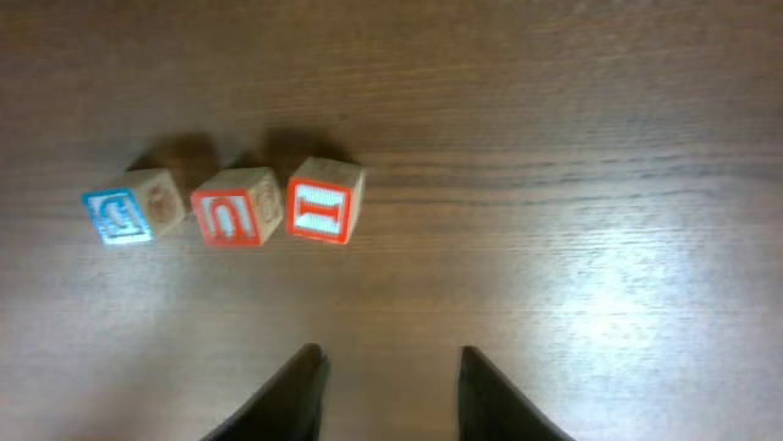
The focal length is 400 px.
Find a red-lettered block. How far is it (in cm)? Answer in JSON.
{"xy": [327, 181], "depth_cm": 18.2}
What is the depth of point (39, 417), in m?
0.339
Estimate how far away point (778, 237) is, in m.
0.196
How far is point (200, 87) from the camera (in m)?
0.195
